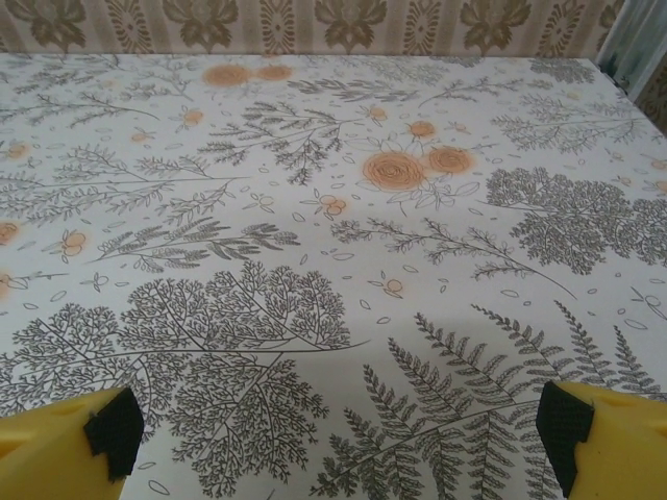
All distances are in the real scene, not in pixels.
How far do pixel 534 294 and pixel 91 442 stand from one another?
19.8 centimetres

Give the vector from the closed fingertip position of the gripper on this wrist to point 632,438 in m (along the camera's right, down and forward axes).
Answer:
(0.048, -0.004, -0.027)

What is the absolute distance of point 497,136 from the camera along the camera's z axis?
0.299 m

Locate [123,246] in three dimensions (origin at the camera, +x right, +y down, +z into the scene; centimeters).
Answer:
(-11.6, -0.2, 22.0)

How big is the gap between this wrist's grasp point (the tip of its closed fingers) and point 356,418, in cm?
7.9

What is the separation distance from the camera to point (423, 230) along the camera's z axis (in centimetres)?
23.4

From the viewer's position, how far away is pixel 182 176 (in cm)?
26.0

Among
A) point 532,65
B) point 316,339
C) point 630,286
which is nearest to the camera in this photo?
point 316,339

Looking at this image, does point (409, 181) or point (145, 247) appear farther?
point (409, 181)

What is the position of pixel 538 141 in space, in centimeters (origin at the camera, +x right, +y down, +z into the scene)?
(14.8, -8.0, 29.7)

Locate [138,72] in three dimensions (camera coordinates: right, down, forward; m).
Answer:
(-0.171, -0.153, 0.348)

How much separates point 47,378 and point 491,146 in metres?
0.293

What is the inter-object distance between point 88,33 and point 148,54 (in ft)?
0.256

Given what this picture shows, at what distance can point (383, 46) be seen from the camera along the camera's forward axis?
0.408 metres

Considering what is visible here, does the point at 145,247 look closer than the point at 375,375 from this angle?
No

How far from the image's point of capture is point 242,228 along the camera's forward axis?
23.2cm

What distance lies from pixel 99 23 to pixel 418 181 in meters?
0.349

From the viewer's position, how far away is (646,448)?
0.064 meters

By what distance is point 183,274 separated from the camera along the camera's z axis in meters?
0.209

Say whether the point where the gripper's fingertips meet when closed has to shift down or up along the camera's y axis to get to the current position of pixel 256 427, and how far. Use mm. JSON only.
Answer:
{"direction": "down", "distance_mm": 35}

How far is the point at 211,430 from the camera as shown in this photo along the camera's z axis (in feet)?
0.524

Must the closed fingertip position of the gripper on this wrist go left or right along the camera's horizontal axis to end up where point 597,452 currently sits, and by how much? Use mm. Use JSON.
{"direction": "right", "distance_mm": 47}

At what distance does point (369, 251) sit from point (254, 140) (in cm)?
12.7

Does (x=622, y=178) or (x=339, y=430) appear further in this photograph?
(x=622, y=178)

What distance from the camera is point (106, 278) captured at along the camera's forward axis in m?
0.206

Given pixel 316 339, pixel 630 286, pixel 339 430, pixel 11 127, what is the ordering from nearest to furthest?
pixel 339 430, pixel 316 339, pixel 630 286, pixel 11 127

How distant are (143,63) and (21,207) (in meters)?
0.188
